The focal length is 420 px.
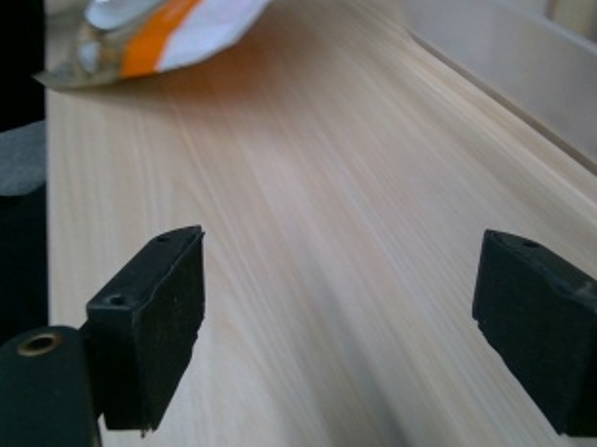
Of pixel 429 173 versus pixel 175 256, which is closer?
pixel 175 256

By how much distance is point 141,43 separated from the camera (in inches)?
9.78

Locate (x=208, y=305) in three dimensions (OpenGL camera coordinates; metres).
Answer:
(-0.036, -0.033, -0.168)

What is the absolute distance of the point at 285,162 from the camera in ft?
0.678

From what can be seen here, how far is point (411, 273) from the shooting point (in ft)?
0.521

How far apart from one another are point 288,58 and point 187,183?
107 mm

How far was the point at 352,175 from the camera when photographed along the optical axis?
193 mm

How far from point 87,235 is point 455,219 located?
6.75 inches

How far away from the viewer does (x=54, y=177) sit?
0.769 feet

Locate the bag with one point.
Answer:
[171, 16]

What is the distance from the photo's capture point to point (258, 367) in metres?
0.150

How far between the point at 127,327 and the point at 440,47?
212 mm

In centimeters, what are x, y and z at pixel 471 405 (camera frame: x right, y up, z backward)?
(5.4, -5.7, -12.9)

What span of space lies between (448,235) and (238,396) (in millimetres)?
99

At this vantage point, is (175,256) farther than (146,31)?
No

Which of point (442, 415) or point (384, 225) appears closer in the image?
point (442, 415)

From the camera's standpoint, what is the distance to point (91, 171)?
0.232 metres

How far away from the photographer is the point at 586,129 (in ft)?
0.514
